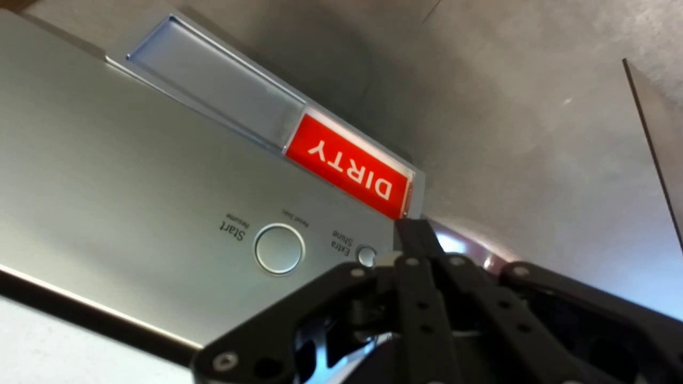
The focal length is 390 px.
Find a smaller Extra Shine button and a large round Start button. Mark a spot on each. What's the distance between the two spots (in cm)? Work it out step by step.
Smaller Extra Shine button: at (366, 255), depth: about 19.4 cm
Large round Start button: at (278, 249), depth: about 17.4 cm
Difference across the image: about 4.0 cm
Depth difference = 19.4 - 17.4 = 2.0 cm
Straight-line distance = sqrt(difference across the image^2 + depth difference^2) = sqrt(4.0^2 + 2.0^2) = 4.5 cm
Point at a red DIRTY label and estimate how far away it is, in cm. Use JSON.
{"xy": [349, 165], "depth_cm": 22.4}
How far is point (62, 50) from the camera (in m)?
0.166
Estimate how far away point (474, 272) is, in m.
0.122
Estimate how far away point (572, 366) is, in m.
0.075
